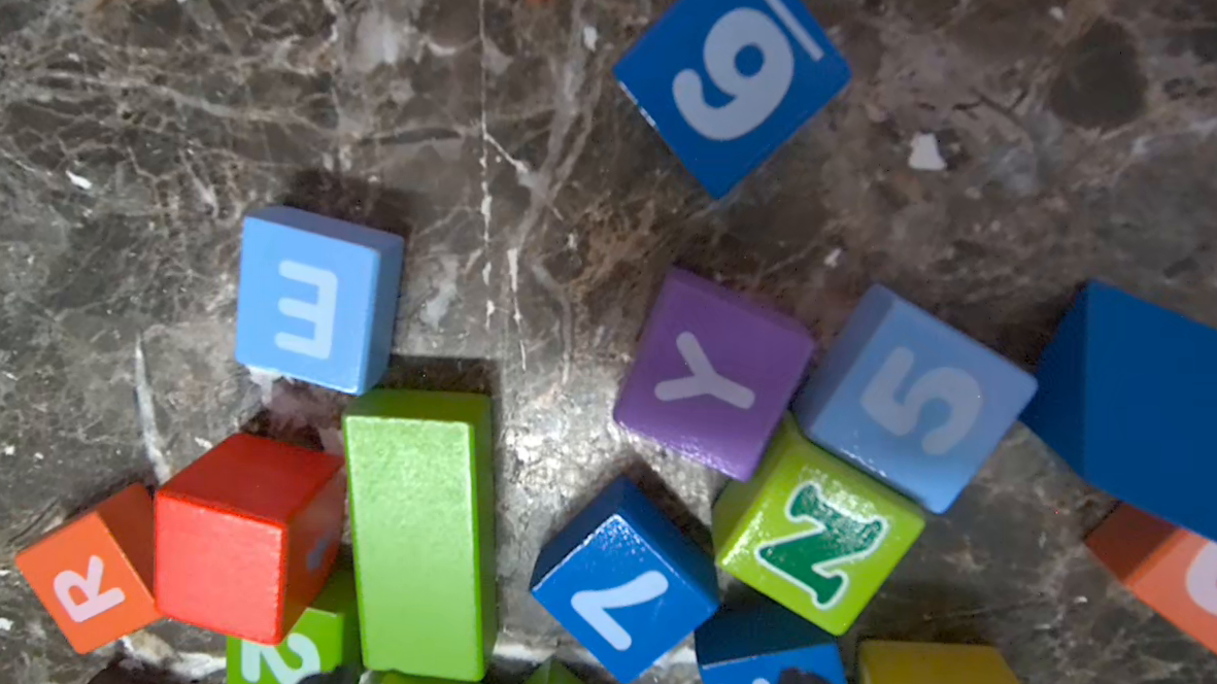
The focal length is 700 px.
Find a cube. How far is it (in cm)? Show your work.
Position in the image: (913, 400)
Opposite edges: (867, 472), (955, 330)
Span in pixels = sqrt((955 - 867)**2 + (472 - 330)**2) = 167 px
Physical span ~ 2.9 cm
Distance = focal length * physical span / span in pixels = 700 * 2.9 / 167 = 12.2 cm
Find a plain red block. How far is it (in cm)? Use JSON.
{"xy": [254, 508], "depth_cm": 14.1}
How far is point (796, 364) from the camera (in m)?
0.13
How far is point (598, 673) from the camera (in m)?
0.17
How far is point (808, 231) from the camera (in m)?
0.14
